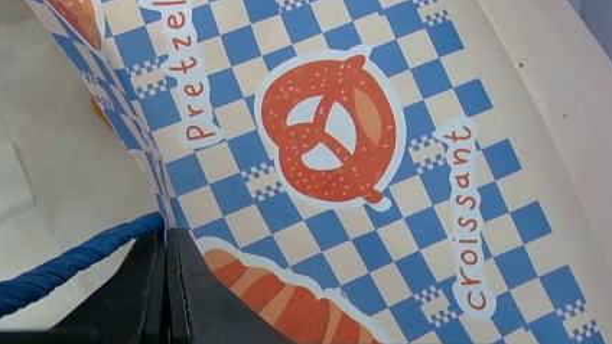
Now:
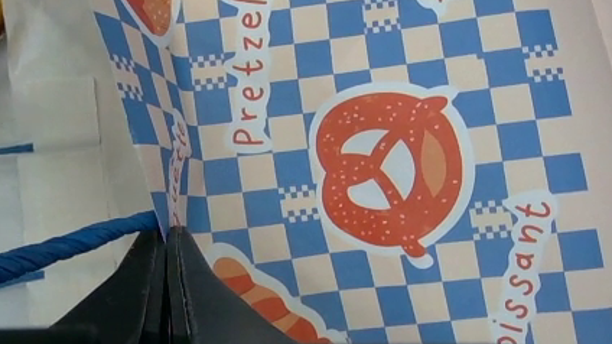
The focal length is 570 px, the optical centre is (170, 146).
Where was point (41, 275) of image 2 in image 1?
out of view
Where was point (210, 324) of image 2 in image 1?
on the gripper
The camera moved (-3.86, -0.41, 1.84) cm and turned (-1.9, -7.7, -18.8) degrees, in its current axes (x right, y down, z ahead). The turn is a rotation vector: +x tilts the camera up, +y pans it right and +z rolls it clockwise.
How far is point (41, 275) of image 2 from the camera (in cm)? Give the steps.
In image 1: out of view, so can't triangulate
Estimated depth: about 33.3 cm
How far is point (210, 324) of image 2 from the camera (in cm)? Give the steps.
In image 1: it moves with the camera, so can't triangulate
Estimated depth: about 8.3 cm
